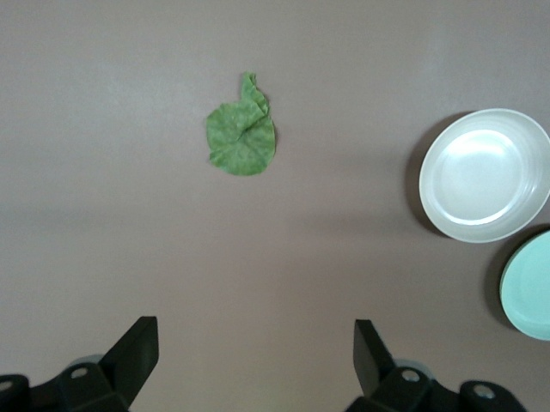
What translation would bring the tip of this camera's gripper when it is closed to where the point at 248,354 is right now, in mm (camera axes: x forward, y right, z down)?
(421, -41, 194)

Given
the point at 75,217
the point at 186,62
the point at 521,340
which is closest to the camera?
the point at 186,62

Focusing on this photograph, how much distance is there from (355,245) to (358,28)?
12.63 inches

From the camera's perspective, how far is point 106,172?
1.680 ft

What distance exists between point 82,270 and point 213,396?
1.064ft

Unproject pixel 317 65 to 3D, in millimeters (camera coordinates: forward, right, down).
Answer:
(474, 57, -206)

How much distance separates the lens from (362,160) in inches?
19.88

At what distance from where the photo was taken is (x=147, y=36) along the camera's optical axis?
1.532 feet

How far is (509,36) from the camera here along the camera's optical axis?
1.520 ft

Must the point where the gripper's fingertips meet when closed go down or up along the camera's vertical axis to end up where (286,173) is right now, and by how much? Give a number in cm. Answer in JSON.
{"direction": "up", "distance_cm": 11.7}

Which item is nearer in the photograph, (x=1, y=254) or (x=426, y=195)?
(x=426, y=195)

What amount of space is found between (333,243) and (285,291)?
114 millimetres

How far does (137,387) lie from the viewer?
13.0 centimetres

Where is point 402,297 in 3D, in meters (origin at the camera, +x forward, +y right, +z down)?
(0.558, 0.210, 0.148)

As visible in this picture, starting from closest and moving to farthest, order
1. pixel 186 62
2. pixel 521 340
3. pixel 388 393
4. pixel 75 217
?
pixel 388 393, pixel 186 62, pixel 75 217, pixel 521 340

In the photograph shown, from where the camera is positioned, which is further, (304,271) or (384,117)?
(304,271)

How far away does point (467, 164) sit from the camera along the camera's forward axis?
0.495 metres

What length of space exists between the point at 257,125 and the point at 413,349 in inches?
18.36

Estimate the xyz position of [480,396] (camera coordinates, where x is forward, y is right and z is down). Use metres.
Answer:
(0.093, 0.057, 0.053)

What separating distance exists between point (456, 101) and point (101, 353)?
716 mm

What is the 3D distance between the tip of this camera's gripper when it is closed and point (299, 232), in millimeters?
372

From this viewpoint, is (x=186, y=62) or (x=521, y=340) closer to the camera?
(x=186, y=62)

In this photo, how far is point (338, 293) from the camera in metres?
0.557

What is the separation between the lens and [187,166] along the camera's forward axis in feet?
1.672

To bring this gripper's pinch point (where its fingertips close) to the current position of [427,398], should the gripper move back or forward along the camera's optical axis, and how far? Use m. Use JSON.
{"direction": "back", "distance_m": 0.068}

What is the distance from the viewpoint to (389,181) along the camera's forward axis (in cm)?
51.2

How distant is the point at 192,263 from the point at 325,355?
28.2cm
